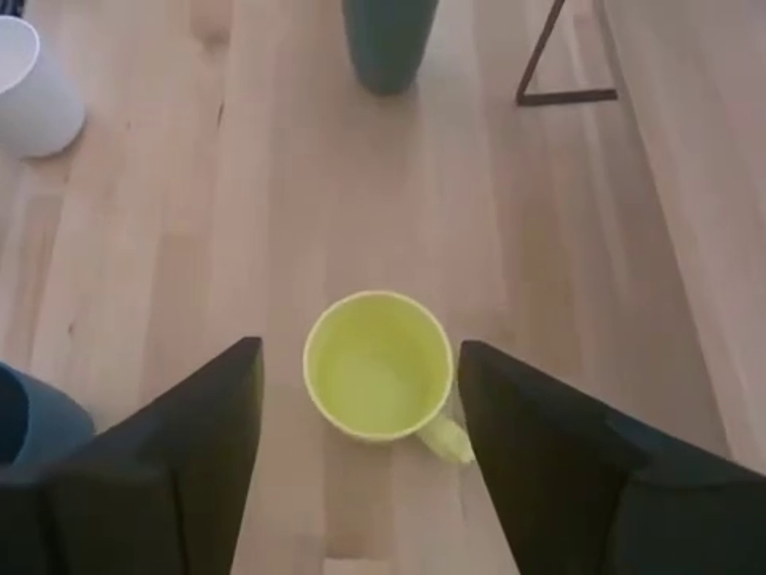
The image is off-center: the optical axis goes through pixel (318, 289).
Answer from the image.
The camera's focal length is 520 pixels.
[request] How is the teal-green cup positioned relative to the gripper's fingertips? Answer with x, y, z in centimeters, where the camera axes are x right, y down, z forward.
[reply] (4.2, -21.7, 27.8)
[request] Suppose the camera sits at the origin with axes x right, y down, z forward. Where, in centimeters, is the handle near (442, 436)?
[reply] (7.2, 8.5, 29.7)
